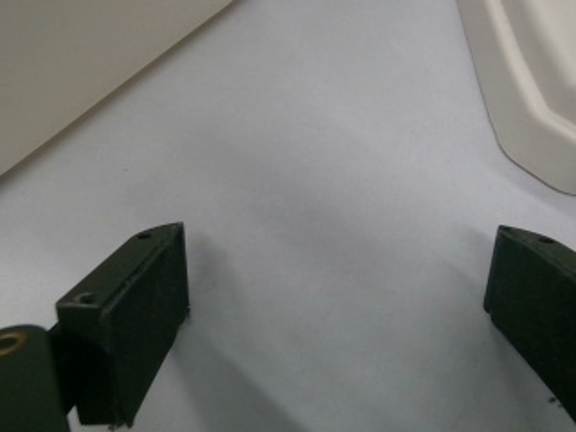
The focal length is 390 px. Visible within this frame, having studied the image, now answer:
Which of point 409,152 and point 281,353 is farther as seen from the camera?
point 409,152

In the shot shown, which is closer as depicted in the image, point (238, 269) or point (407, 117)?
point (238, 269)

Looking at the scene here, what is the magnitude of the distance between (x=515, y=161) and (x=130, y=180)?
12.7 centimetres

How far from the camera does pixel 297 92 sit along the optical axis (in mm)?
143

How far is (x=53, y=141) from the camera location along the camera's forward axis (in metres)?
0.135

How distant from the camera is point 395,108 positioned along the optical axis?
139 mm

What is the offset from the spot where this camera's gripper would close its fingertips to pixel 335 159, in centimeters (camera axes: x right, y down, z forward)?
(0.4, -2.5, 1.8)

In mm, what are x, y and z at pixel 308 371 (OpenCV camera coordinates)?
(5, 40, 101)

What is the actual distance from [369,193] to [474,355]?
0.183ft

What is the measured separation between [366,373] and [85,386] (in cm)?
6.6

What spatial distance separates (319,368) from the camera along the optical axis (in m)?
0.101

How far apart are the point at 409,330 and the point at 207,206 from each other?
0.229ft

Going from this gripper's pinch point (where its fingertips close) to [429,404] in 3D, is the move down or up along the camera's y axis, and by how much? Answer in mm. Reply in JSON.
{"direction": "down", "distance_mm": 41}

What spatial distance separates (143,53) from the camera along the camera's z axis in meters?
0.139

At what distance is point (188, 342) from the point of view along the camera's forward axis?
3.58 inches

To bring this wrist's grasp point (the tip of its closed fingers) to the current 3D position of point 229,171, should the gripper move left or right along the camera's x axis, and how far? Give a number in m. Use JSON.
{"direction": "left", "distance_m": 0.031}

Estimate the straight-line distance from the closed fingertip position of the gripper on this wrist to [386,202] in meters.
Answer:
0.024

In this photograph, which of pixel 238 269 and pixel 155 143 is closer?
pixel 238 269

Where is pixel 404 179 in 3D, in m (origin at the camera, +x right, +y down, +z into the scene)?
(0.038, -0.012, 0.127)

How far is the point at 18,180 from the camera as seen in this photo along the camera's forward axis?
12.9cm

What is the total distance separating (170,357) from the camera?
0.295 ft

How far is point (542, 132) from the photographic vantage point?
11.4 cm

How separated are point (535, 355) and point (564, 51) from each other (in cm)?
8.8

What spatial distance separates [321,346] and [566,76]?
0.101 m

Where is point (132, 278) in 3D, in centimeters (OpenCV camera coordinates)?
(-2.7, 1.1, 6.8)
